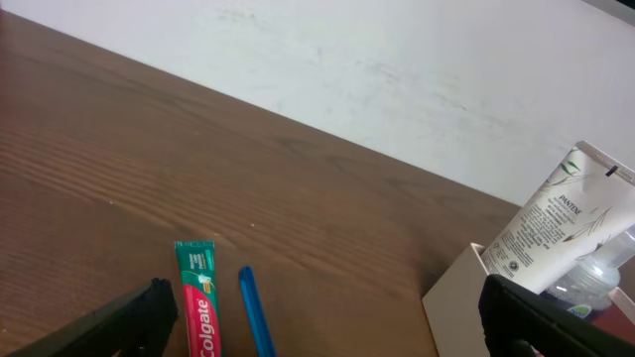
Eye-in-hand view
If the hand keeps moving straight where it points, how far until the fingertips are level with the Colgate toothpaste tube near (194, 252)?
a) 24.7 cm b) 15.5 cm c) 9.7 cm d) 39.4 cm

b

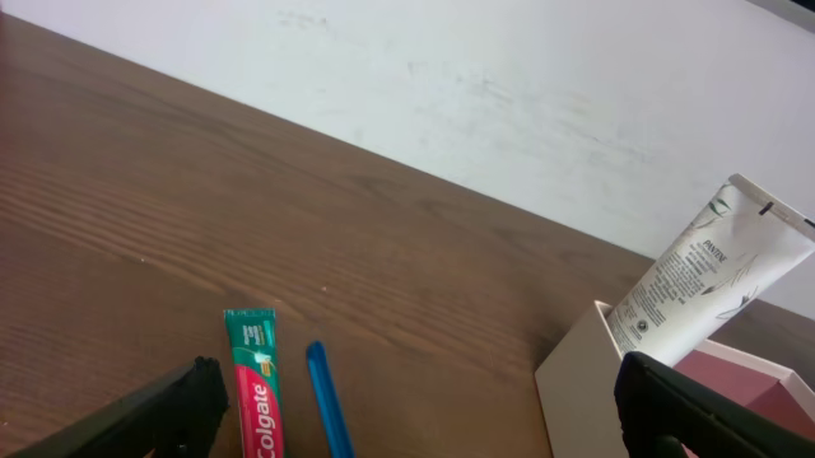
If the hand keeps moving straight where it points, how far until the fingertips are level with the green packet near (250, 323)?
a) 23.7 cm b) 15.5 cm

b

